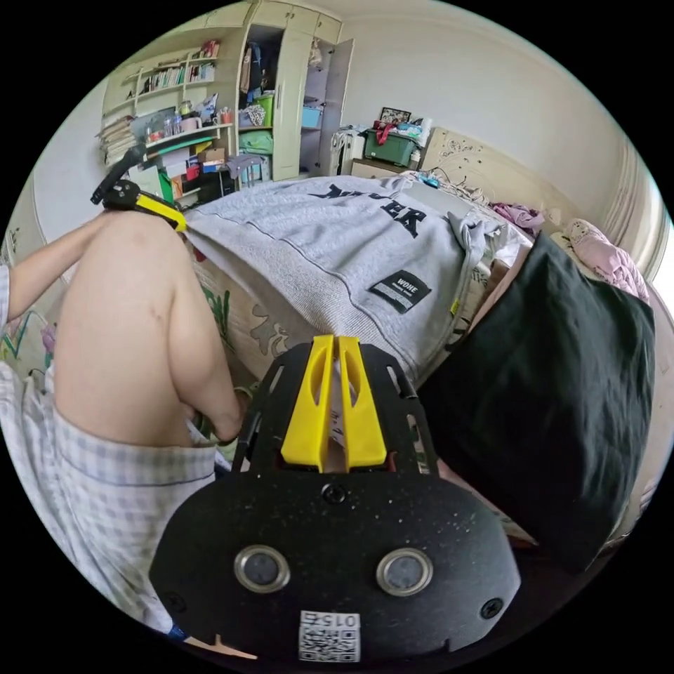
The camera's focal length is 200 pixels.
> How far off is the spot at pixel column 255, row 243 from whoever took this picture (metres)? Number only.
0.235
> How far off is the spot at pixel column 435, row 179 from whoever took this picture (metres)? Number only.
1.122
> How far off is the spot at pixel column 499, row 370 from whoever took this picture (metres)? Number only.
0.129
